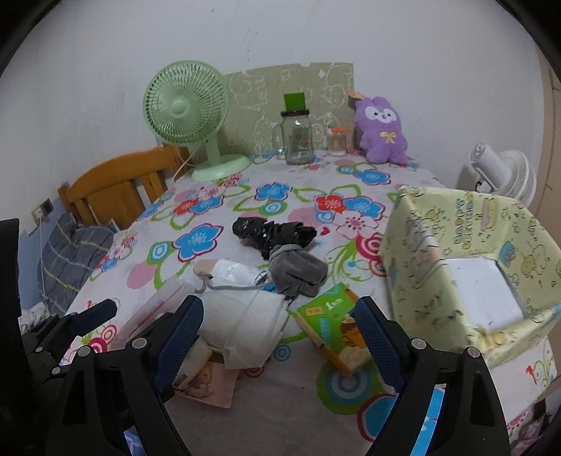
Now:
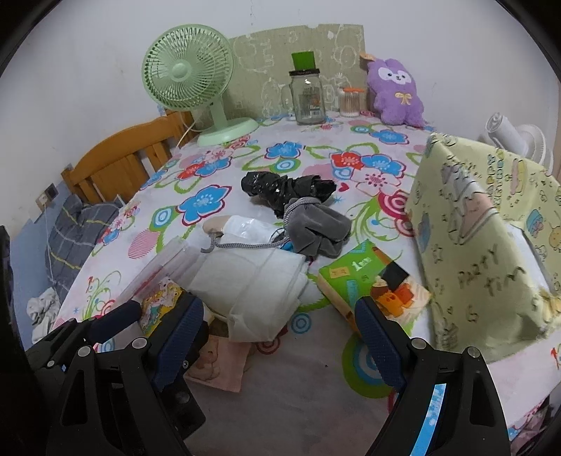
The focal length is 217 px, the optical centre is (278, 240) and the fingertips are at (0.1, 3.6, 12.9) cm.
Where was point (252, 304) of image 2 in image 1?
[242, 337]
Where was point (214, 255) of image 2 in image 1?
[206, 296]
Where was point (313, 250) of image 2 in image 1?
[293, 291]
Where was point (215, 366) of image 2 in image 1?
[209, 387]
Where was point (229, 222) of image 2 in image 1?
[217, 265]
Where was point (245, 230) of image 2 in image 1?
[232, 273]
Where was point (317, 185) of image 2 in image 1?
[300, 232]
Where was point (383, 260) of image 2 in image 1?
[353, 300]
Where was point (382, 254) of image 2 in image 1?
[352, 295]
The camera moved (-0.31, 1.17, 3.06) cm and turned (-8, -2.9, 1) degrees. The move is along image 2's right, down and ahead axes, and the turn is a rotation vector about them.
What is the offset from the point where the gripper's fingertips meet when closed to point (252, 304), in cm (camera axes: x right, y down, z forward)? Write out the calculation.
Match in image 1: (242, 337)
Lens distortion: small
Corrected for the turn = (242, 337) rotated by (8, 2.9, -1) degrees = (256, 303)
Disparity in x = 256 - 252 = 4 px, too small to triangulate
Depth by eye ~ 14.1 cm
Right of the camera ~ -1.8 cm
Down from the camera ~ 4.4 cm
Offset = (right, down, depth) - fingertips = (-1.8, 4.4, 14.1) - (0.1, 3.6, 12.9) = (-1.9, 0.8, 1.2) cm
Between the fingers? maybe
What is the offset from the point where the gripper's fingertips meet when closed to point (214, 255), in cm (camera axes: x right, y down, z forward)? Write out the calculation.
Match in image 1: (206, 296)
Lens distortion: small
Corrected for the turn = (206, 296) rotated by (8, 2.9, -1) degrees = (220, 265)
Disparity in y = 265 - 255 = 10 px
Pixels from centre = 265 - 240 = 25 px
Depth = (focal length * move down - pixels from centre * move ahead) / disparity = (217 * 1.17 - 25 * 3.06) / 10 = (253.89 - 76.5) / 10 = 177.39 / 10 = 17.7 cm
Right of the camera ~ -5.5 cm
Down from the camera ~ 1.3 cm
Offset = (right, down, depth) - fingertips = (-5.5, 1.3, 17.7) - (0.1, 3.6, 12.9) = (-5.6, -2.3, 4.8) cm
Between the fingers? no
